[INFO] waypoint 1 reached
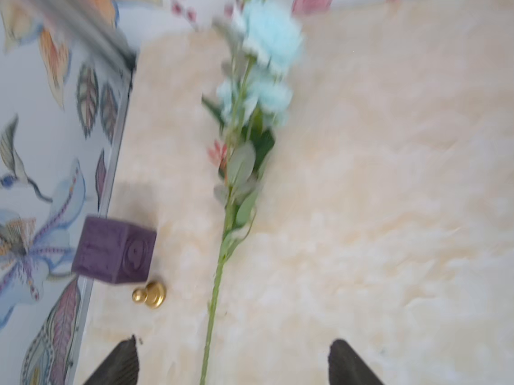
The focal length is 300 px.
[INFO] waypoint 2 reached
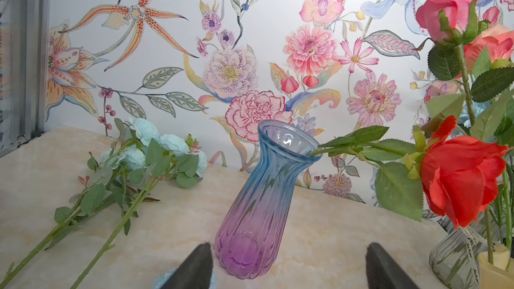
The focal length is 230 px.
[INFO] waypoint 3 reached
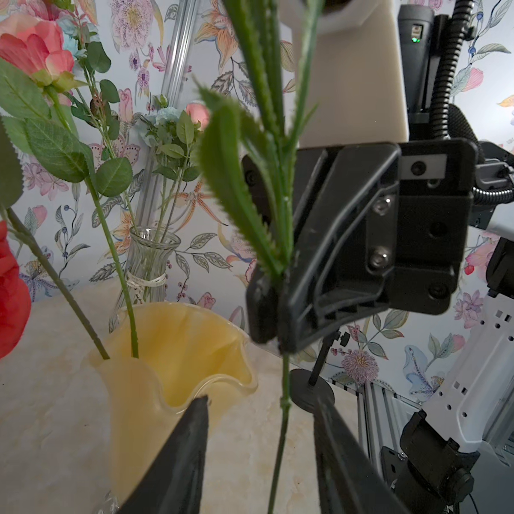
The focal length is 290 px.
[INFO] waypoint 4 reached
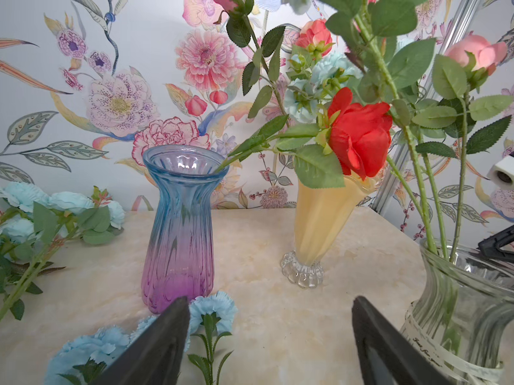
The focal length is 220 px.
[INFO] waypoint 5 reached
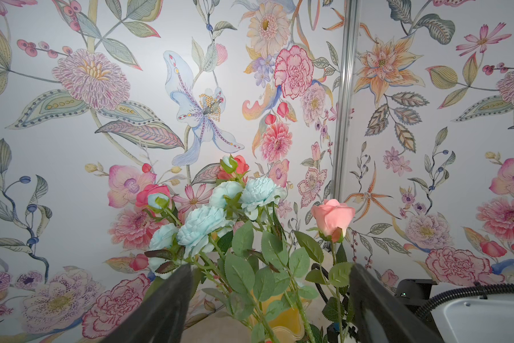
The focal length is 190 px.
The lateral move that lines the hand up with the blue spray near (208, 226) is 3.3 inches to the left.
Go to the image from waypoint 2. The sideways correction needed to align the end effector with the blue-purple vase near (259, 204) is 1.7 inches to the left.
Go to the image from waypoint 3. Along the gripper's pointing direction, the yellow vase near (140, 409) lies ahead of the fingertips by 3.3 inches.
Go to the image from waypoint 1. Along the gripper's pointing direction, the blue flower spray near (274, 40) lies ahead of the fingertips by 8.4 inches.
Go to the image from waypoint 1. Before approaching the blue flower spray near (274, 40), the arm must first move 1.3 inches to the right and 3.0 inches up.
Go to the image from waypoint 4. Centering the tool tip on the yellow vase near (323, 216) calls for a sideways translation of 3.3 inches to the right.
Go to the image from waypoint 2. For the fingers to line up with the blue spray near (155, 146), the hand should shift 9.5 inches to the left.
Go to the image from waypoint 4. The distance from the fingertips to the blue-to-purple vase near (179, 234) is 8.3 inches.
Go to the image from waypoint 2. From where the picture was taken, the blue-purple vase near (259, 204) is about 12.9 inches away.
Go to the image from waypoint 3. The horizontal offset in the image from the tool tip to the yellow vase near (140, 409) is 3.7 inches to the left.
